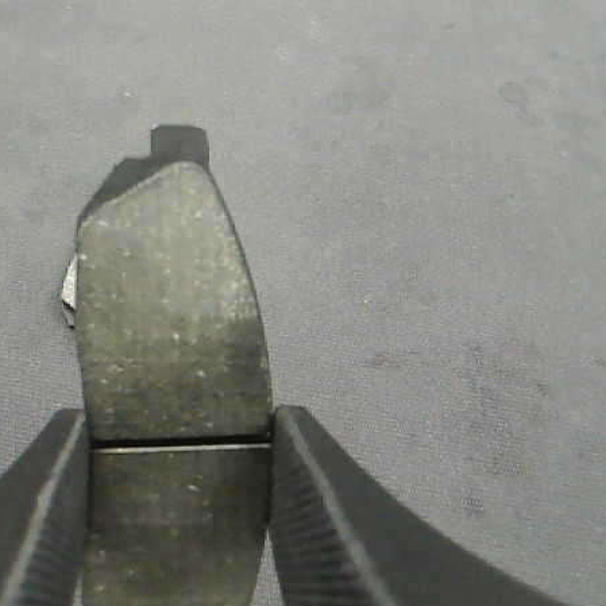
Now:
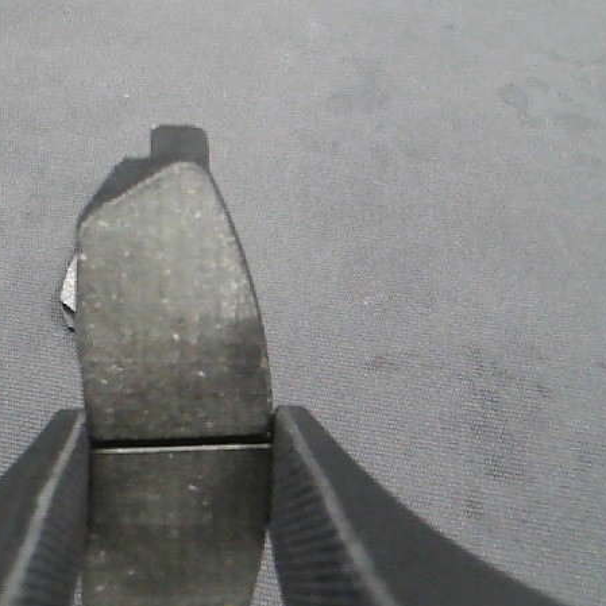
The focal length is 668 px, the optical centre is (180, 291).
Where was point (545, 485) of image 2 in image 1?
[545, 482]
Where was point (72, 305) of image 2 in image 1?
[72, 303]
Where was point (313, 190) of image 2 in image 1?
[314, 189]
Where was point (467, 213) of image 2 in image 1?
[467, 212]
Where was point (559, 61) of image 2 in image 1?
[559, 60]
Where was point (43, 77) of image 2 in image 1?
[44, 76]
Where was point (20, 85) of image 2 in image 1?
[21, 84]
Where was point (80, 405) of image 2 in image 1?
[80, 404]
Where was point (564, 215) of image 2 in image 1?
[565, 213]
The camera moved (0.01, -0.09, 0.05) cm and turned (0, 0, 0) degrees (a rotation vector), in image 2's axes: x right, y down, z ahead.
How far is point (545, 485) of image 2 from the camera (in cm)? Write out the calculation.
In image 1: (545, 482)
Lens distortion: small
Corrected for the turn = (545, 482) rotated by (0, 0, 0) degrees = (545, 482)
Disparity in y = 482 - 485 = -3 px, too small to triangulate
Depth by eye ~ 32.3 cm
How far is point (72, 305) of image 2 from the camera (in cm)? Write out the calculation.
In image 1: (72, 303)
Lens distortion: small
Corrected for the turn = (72, 303) rotated by (0, 0, 0) degrees = (72, 303)
Disparity in y = 303 - 305 = -2 px, too small to triangulate
Depth by eye ~ 36.7 cm
